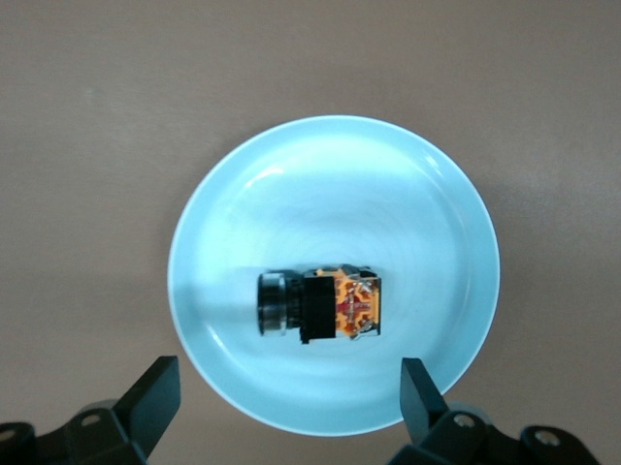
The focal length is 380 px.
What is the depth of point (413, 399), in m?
0.131
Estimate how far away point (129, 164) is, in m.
0.215
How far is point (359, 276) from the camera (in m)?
0.209
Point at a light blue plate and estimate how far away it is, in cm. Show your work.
Pixel: (322, 189)
Endpoints: (193, 363), (472, 186)
Span in pixels = sqrt((472 - 193)^2 + (363 - 186)^2) = 330 px
Real span: about 18.5 cm
Depth = focal length * real span / span in pixels = 380 * 18.5 / 330 = 21.3 cm
